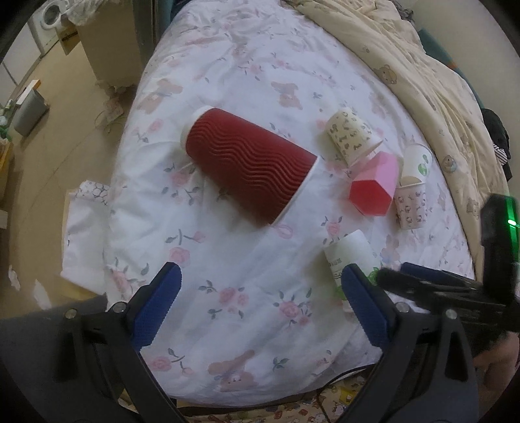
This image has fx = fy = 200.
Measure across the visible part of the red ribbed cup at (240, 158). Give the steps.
Actual size ≈ 6.9 cm
Edge pixels: (222, 187), (261, 127)
Apparent size = sqrt((261 - 222)^2 + (187 - 127)^2) = 72 px
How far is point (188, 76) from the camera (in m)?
0.227
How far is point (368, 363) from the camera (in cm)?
21.3
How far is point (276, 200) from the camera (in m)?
0.167
